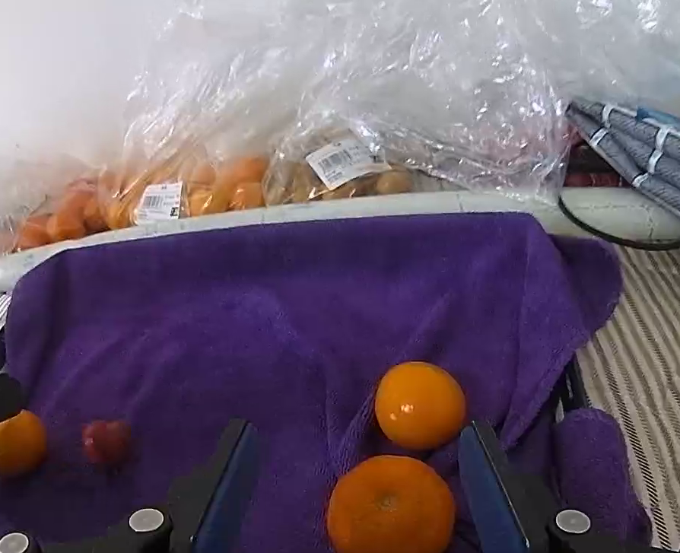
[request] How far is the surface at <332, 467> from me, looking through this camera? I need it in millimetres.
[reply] 172 millimetres
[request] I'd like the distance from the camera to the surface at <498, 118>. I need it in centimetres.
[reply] 27.2 centimetres
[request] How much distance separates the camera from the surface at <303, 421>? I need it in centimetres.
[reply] 19.4 centimetres
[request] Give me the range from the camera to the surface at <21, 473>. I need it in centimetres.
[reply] 18.4 centimetres
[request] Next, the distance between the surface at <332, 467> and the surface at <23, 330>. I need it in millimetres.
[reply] 232 millimetres
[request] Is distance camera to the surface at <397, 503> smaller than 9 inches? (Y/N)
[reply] Y
